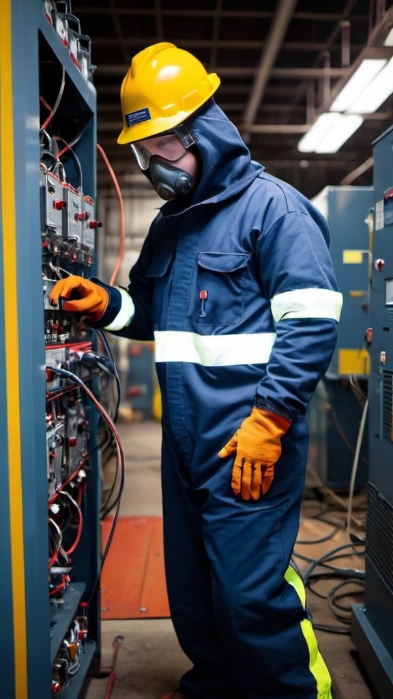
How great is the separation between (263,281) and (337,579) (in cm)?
179

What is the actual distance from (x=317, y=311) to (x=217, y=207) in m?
0.42

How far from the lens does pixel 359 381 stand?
3539 mm

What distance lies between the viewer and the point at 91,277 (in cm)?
181

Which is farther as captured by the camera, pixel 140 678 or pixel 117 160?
pixel 117 160

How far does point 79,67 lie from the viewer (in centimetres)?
168

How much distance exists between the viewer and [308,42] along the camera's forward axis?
4277mm

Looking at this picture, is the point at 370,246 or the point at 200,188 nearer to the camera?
the point at 200,188

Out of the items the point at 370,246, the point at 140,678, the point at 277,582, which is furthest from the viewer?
the point at 370,246

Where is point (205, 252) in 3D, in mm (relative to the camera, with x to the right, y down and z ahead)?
(23, -261, 1491)

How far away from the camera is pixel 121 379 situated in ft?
21.9

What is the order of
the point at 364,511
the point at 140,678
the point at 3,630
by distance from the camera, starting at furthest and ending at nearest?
the point at 364,511, the point at 140,678, the point at 3,630

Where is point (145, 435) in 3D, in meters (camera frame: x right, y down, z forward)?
(-0.56, 0.94, 6.06)

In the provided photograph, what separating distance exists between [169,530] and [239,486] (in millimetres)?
376

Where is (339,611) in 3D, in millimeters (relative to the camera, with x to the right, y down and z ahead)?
(605, 1107, 2334)

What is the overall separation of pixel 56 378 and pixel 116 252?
5.70 meters

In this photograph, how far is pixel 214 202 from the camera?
4.86 ft

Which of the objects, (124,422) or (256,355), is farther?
(124,422)

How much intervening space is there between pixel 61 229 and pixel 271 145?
5.03 metres

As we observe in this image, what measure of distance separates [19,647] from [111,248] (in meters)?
6.20

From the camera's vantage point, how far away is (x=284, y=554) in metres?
1.42

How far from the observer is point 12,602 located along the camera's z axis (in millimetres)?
1182

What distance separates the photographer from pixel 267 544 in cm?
141
